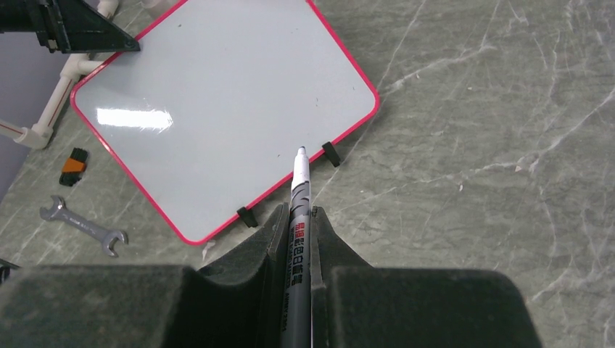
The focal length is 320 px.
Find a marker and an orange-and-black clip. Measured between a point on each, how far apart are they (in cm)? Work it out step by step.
Marker: at (299, 235), depth ≈ 12.4 cm
Orange-and-black clip: at (73, 168), depth ≈ 60.2 cm
Gap in the image plane ≈ 45.9 cm
Depth gap = 60.2 - 12.4 = 47.8 cm
Distance = √(gap in the image plane² + depth gap²) = √(45.9² + 47.8²) = 66.3 cm
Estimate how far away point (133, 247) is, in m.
0.513
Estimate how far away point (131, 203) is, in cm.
54.5
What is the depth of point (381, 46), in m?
0.523
